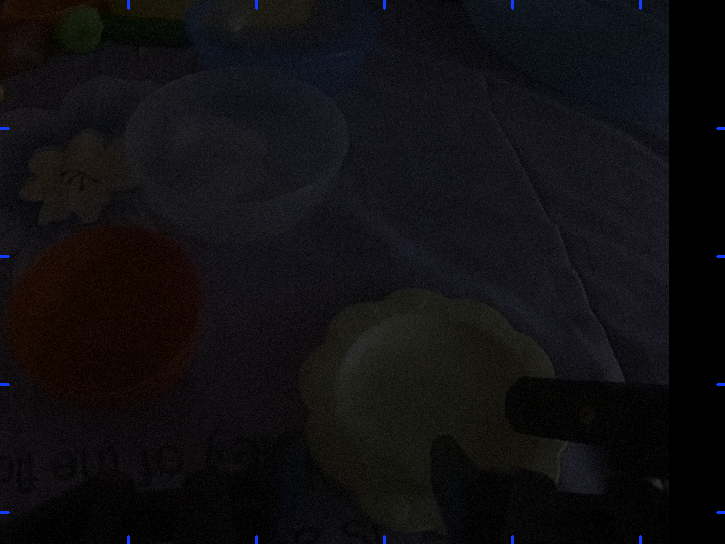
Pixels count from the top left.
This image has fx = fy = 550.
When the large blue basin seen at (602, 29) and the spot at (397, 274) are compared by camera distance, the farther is the large blue basin seen at (602, 29).
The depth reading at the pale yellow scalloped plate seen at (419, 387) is 6.9 inches.
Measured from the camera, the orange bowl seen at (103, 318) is 7.1 inches away.
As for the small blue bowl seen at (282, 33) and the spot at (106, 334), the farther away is the small blue bowl seen at (282, 33).
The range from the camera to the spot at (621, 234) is 10.2 inches.
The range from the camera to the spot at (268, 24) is 12.2 inches.
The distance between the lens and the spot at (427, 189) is 10.2 inches.
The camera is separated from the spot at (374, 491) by 6.1 inches.
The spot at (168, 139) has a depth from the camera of 8.8 inches.
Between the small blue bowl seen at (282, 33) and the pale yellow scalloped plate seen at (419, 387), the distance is 9.6 inches.
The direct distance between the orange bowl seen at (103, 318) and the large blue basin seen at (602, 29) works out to 11.9 inches.
